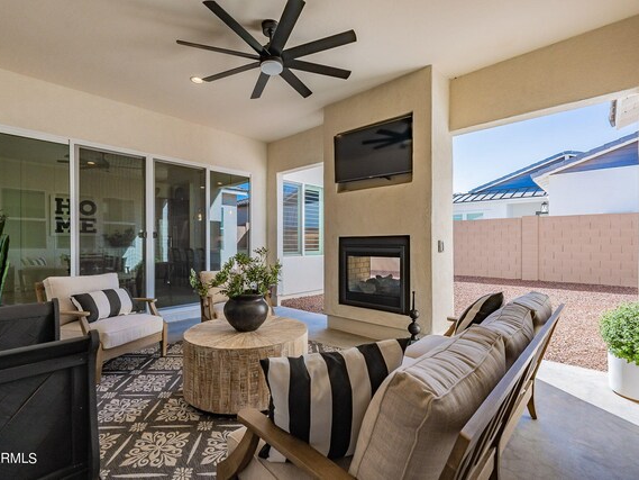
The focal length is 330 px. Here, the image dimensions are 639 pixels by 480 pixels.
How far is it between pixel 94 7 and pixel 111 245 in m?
2.70

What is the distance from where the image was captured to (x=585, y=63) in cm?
286

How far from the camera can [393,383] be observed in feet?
2.65

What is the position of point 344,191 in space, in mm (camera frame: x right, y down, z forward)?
(317, -625, 4294)

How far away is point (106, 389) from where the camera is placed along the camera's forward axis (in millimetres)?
2546

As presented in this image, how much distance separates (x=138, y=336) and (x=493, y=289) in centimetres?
603

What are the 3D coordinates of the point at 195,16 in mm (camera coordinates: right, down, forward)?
(-967, -1745, 2572)

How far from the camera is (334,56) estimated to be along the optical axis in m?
3.16

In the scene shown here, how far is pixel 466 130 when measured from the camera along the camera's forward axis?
3.65 metres

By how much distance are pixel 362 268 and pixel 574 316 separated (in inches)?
113

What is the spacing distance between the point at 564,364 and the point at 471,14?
3.09 meters

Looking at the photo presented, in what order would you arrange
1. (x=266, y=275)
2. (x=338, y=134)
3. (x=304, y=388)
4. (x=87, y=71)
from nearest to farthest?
(x=304, y=388)
(x=266, y=275)
(x=87, y=71)
(x=338, y=134)

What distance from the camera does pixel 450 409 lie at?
0.75 metres

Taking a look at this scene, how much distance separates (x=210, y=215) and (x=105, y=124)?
1789 millimetres

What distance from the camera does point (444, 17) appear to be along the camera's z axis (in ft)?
8.55

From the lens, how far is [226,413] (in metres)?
2.11

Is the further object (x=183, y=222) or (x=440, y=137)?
(x=183, y=222)

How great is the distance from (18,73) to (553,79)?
5.29m

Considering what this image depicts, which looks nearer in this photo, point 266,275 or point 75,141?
point 266,275

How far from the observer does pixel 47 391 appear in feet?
3.39

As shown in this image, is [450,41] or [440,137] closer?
[450,41]

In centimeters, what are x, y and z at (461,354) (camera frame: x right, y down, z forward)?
(41, 34, 97)

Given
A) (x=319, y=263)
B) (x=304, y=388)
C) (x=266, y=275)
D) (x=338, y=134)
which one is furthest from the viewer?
(x=319, y=263)
